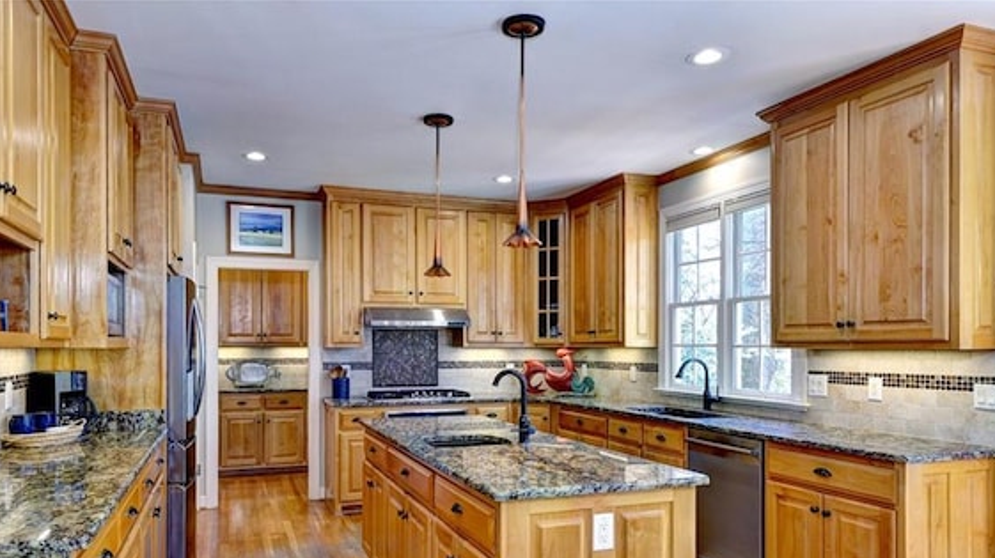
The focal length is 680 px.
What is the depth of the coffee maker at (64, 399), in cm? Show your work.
Edges: (25, 407), (95, 407)
Actual size ≈ 32.4 cm
Apparent size = 95 − 25 = 70 px
Depth = focal length × actual size / apparent size = 680 × 32.4 / 70 = 314.7 cm
